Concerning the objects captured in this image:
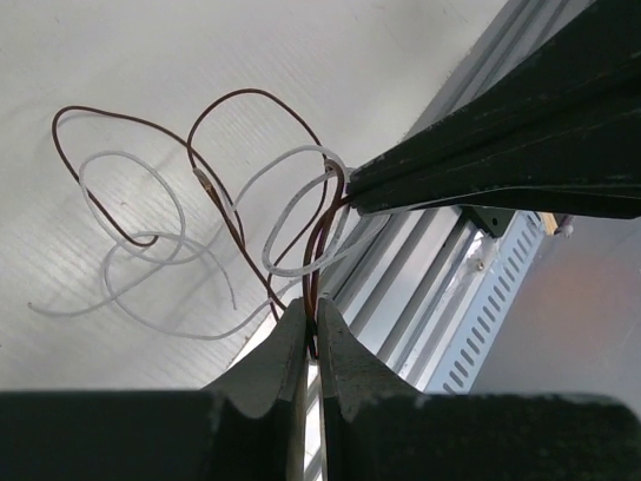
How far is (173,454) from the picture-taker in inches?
1.20

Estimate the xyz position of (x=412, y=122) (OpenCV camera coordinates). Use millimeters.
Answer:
(73, -93, 367)

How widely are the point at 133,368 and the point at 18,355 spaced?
0.052 m

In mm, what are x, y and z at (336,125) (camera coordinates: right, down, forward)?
(11, -80, 327)

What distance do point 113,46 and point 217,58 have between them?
0.060 metres

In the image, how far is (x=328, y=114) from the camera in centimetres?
32.5

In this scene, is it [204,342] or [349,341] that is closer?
[349,341]

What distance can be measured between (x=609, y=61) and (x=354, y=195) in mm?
65

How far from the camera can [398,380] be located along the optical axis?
0.083 metres

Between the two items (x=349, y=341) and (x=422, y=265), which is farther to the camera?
(x=422, y=265)

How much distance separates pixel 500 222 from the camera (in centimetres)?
39.5

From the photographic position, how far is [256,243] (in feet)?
0.925

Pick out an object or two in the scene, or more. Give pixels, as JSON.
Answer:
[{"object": "white cable", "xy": [113, 155]}, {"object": "brown cable", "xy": [250, 90]}]

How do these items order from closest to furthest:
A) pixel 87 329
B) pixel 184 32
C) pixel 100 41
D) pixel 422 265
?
1. pixel 87 329
2. pixel 100 41
3. pixel 184 32
4. pixel 422 265

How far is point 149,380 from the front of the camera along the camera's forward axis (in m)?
0.238

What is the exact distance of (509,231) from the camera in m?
0.410

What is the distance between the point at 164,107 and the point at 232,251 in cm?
9.1

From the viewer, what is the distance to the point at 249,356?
0.095 m
